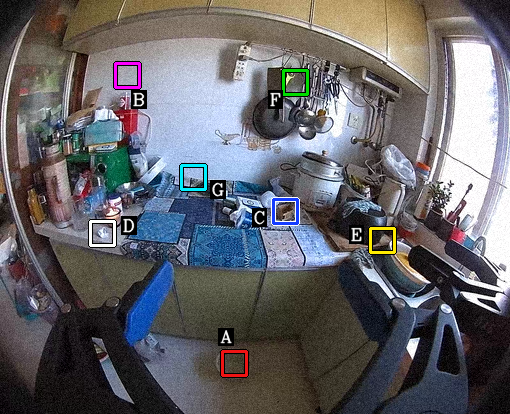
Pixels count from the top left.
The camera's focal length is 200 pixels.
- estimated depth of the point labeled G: 103.7 cm
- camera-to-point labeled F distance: 85.2 cm
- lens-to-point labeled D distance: 53.2 cm
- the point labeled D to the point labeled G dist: 59.9 cm
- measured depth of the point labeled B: 71.3 cm
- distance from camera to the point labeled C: 91.9 cm
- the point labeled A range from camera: 79.0 cm
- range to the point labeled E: 74.9 cm
